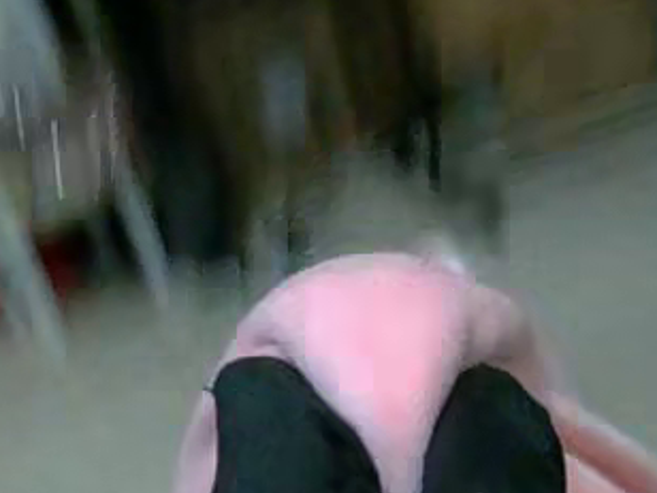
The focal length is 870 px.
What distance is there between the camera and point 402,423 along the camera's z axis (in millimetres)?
74

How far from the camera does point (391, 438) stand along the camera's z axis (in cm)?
7.2

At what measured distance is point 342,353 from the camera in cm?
8.0

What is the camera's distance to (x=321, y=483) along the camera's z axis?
65 millimetres

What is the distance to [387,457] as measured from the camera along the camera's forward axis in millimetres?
71

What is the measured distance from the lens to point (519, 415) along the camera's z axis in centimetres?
7.6

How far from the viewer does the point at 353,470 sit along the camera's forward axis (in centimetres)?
6.8
